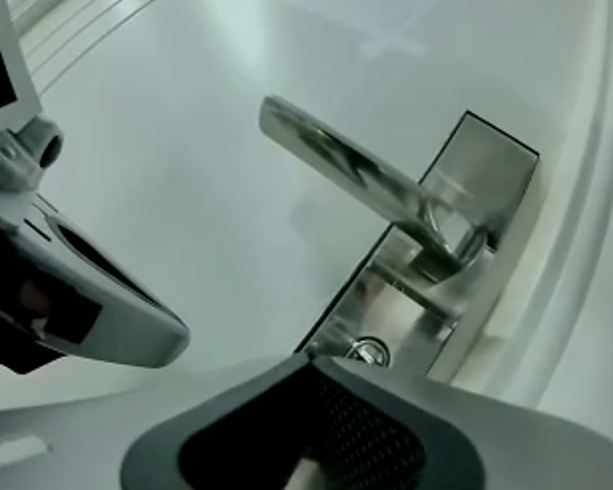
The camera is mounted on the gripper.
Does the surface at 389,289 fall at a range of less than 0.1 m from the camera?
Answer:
No
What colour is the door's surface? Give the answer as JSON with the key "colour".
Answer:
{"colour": "white"}
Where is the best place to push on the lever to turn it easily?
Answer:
Near its free end
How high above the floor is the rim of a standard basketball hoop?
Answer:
A standard basketball rim is 10 feet, or about 3.05 metres, above the floor.
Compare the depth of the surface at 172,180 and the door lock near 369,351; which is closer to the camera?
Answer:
door lock near 369,351
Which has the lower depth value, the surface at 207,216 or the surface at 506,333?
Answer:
surface at 506,333
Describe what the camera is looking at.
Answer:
The camera looks closely at a door fitted with a lever handle on a shiny metal plate, with a round lock fitting near one end of the plate. Parts of a gripper reach into view from the left and the bottom.
